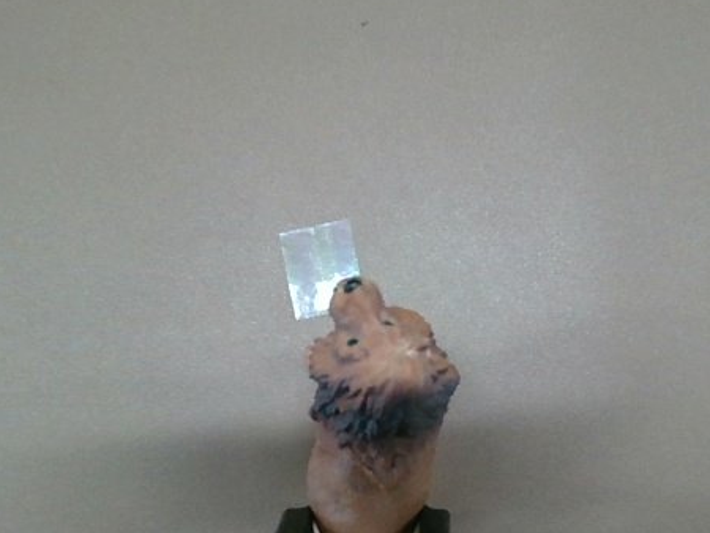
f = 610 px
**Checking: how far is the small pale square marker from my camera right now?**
The depth is 0.201 m.

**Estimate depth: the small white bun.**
No small white bun in view, so I can't say.

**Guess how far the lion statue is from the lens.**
That's 0.125 m.

